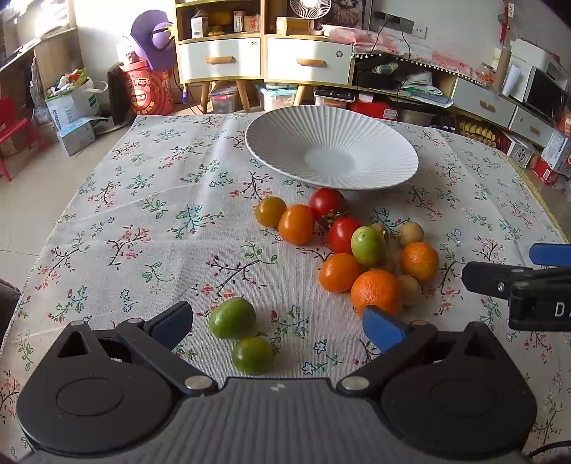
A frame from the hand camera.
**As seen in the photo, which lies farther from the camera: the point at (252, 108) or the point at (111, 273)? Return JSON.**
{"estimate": "point at (252, 108)"}

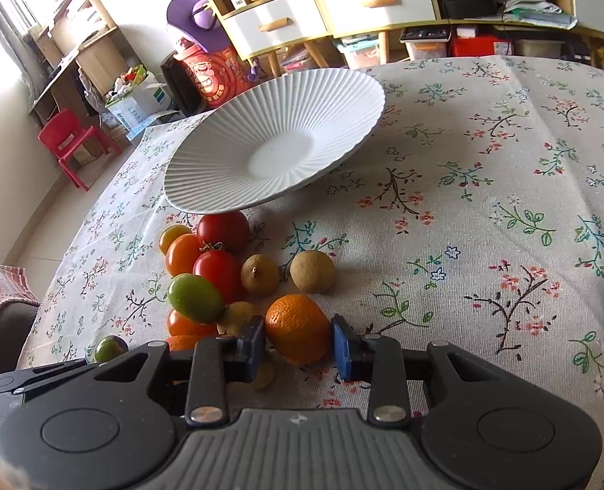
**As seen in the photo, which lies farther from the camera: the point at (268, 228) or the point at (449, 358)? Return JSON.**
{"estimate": "point at (268, 228)"}

